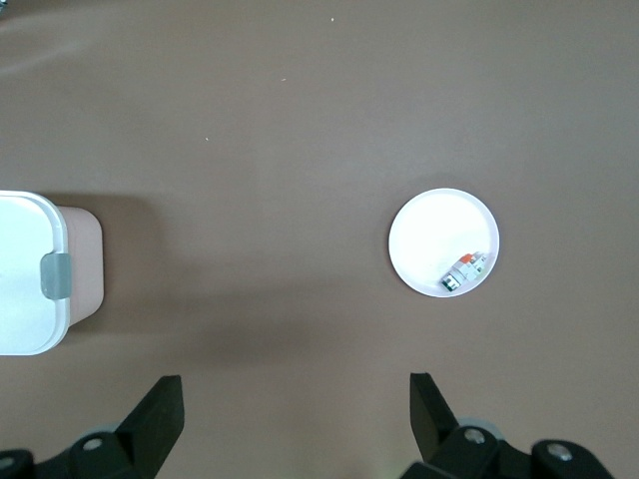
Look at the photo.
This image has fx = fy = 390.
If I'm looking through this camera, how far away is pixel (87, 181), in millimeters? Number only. 688
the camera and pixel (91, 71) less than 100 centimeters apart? Yes
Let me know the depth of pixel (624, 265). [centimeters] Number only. 66
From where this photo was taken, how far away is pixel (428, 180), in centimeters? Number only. 66
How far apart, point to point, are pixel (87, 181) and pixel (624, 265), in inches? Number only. 37
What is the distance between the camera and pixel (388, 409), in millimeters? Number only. 696
